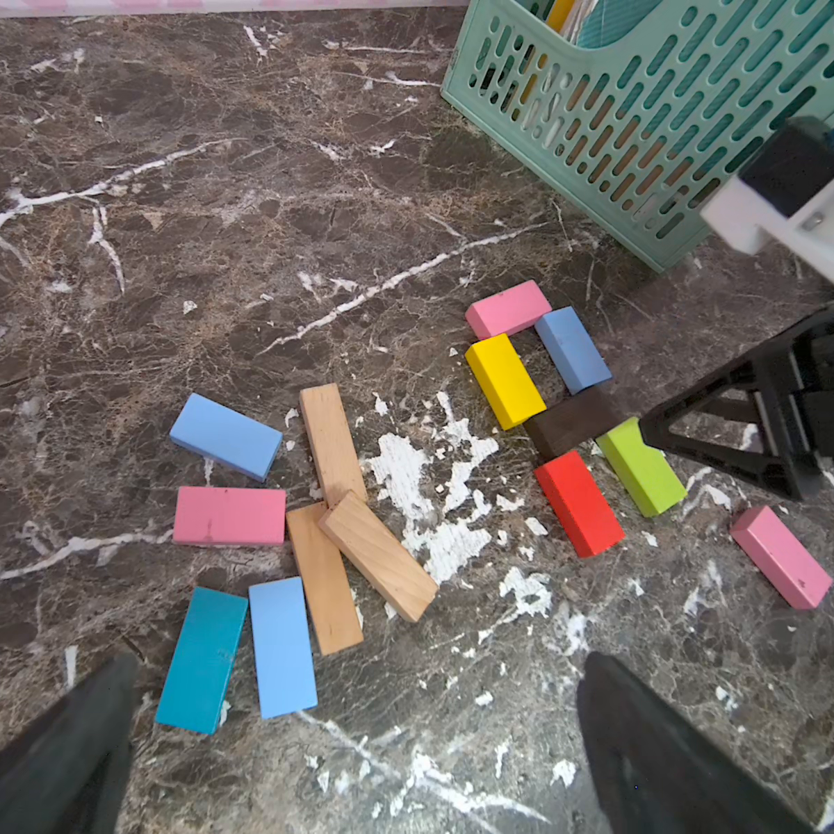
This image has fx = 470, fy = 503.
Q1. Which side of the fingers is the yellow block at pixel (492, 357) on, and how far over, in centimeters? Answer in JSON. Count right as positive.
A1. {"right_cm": 9.5}

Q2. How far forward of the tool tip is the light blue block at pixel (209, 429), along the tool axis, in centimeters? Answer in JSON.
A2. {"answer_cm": 18.4}

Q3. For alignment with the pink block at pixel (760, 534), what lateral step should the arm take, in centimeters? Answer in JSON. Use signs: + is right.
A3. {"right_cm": 27.6}

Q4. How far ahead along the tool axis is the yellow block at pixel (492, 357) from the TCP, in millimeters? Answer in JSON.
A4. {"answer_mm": 250}

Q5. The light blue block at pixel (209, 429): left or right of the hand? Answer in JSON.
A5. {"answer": "left"}

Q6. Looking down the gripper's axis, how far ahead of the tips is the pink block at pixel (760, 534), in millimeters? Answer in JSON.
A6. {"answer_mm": 187}

